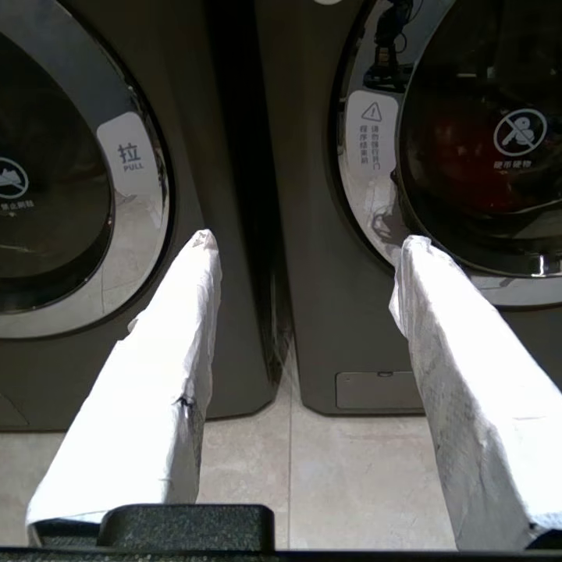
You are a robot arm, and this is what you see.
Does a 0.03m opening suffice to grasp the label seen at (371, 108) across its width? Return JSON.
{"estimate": false}

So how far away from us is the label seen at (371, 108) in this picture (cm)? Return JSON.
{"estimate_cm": 54.3}

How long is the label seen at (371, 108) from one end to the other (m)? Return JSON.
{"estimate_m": 0.096}

